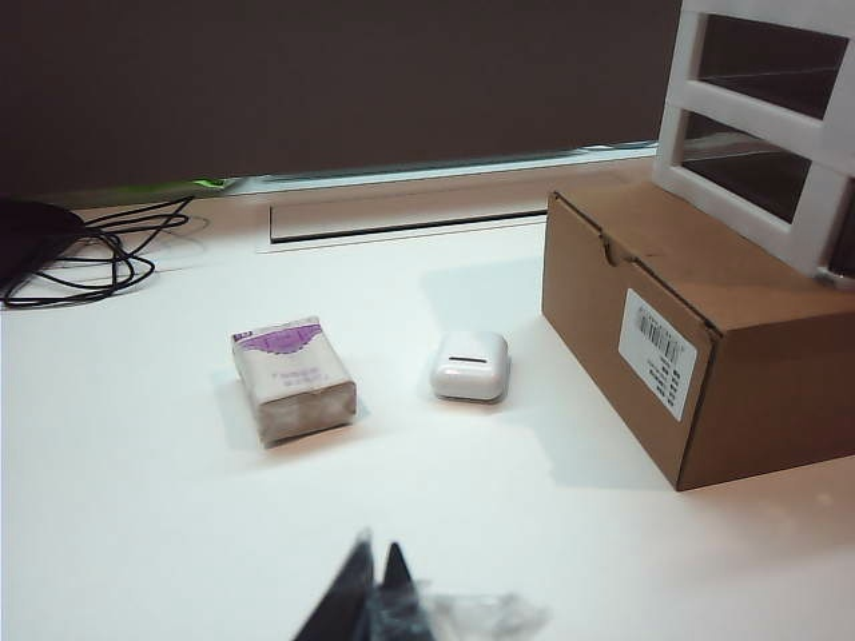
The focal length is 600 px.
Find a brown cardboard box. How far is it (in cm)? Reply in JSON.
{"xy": [767, 387], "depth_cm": 26.9}
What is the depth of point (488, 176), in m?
0.683
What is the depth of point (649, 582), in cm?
25.2
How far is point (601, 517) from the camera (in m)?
0.281
